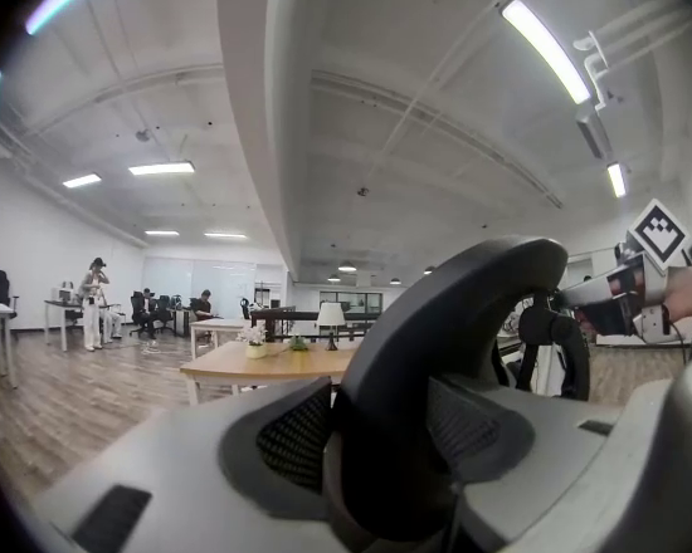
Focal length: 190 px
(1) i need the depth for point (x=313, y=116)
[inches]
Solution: 82.0in
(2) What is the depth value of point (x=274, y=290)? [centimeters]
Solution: 560.0cm
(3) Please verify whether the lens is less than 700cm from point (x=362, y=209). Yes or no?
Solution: Yes
